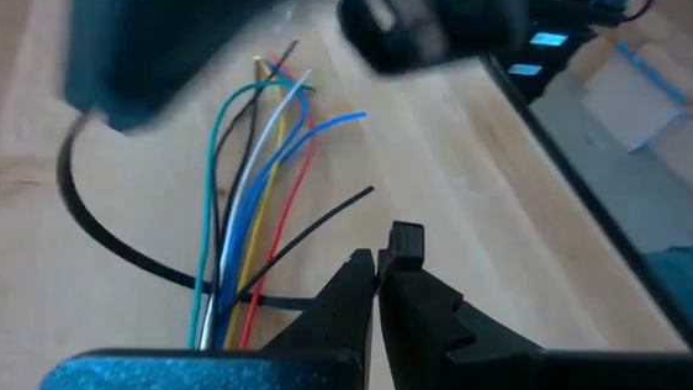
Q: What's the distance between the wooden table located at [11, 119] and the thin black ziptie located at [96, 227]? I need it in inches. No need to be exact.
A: 3 inches.
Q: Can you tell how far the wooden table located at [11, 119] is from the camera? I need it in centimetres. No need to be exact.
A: 18 centimetres.
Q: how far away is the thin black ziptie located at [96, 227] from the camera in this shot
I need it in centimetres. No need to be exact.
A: 16 centimetres.
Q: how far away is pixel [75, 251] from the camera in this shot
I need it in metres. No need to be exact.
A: 0.15 metres.
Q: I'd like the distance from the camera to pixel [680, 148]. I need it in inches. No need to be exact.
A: 83 inches.
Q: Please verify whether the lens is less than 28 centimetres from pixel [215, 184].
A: Yes.
